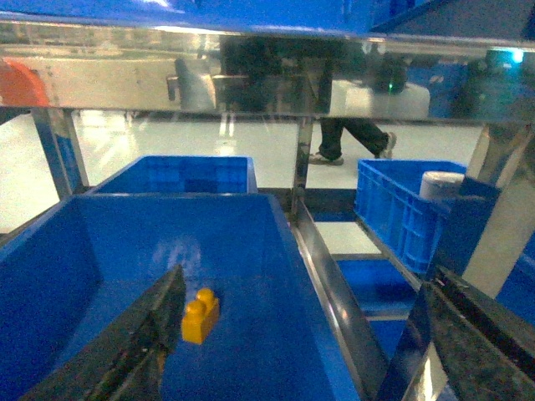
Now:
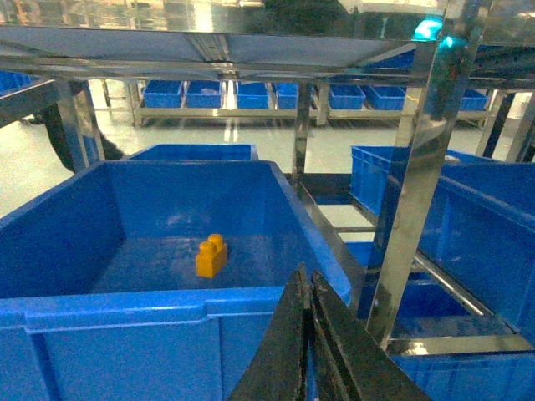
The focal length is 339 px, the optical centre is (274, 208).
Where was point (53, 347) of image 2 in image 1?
out of view
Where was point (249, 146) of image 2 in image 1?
[246, 159]
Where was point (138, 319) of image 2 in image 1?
out of view
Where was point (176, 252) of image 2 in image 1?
hidden
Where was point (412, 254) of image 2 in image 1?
hidden
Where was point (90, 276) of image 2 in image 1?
[54, 344]
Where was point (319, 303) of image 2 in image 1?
on the gripper
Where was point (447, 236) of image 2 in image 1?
hidden
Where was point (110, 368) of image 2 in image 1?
out of view
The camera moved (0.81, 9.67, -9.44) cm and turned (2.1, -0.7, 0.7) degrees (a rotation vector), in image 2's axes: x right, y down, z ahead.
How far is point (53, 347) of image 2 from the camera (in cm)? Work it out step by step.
Match in image 1: out of view, so can't triangulate
Depth by eye ≈ 24.8 cm
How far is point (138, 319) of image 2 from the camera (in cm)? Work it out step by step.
Match in image 1: out of view, so can't triangulate
Depth by eye ≈ 23.4 cm
